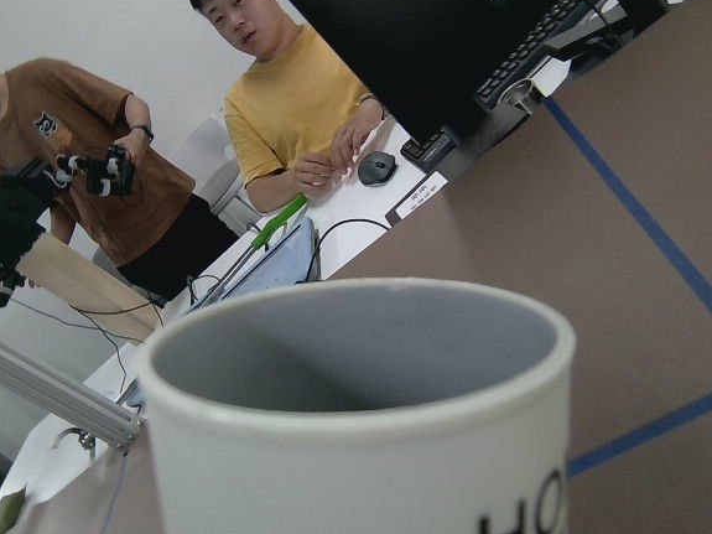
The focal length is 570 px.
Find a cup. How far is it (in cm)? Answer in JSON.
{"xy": [342, 456], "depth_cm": 8.0}
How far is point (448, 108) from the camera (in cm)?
71.6
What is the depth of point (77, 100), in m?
1.805
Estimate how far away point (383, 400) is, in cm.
15.6
